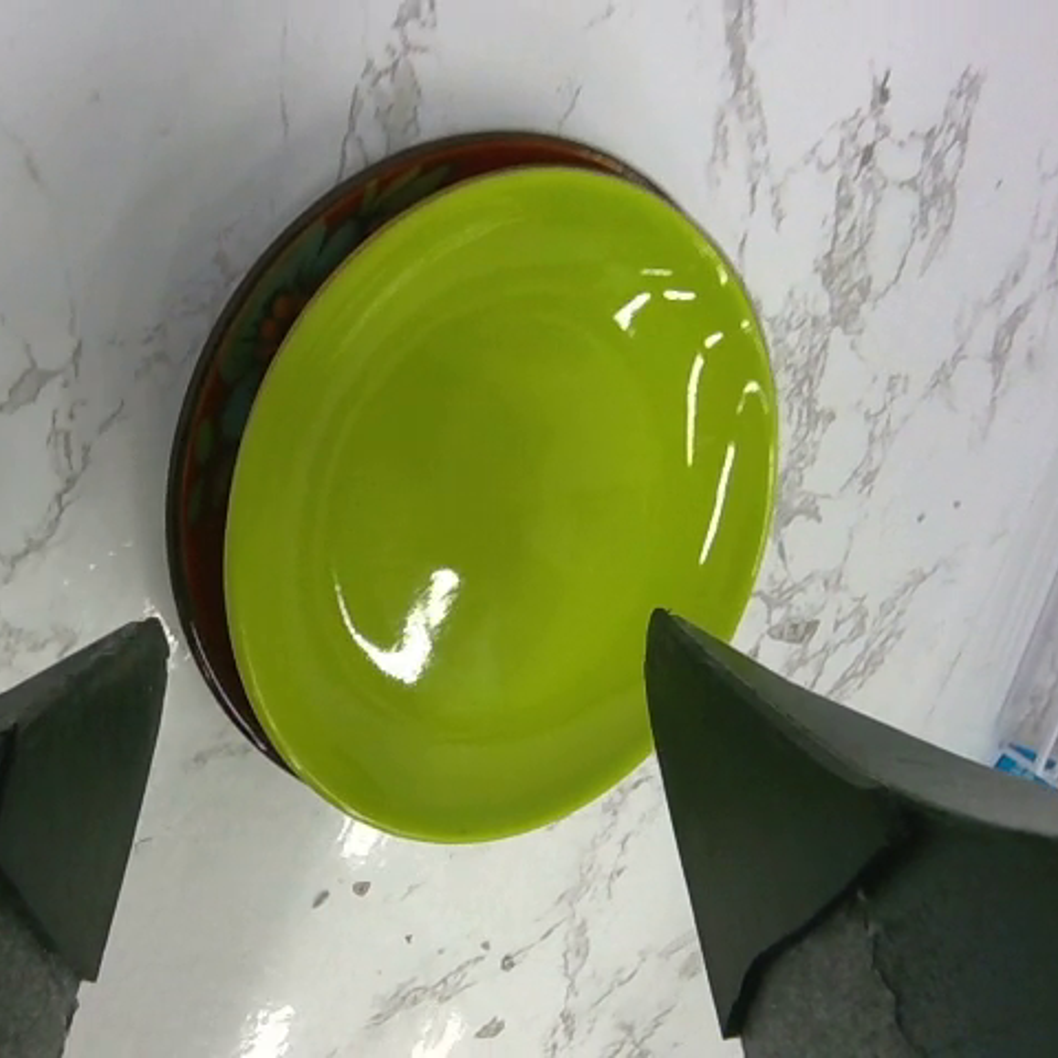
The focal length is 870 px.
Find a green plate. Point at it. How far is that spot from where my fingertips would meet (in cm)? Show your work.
Where the fingertips would meet: at (401, 640), depth ~ 14.9 cm
Green plate: at (510, 441), depth ~ 20.8 cm
Forward = object depth - fingertip depth = 20.8 - 14.9 = 5.9 cm
Right of the fingertips ~ 2.5 cm
Down from the fingertips ~ -4.0 cm
Distance = sqrt(forward**2 + right**2 + down**2) = sqrt(5.9**2 + 2.5**2 + (-4.0)**2) = 7.6 cm
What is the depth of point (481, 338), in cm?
19.4
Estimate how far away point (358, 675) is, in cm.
19.7
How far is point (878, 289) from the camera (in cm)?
27.3
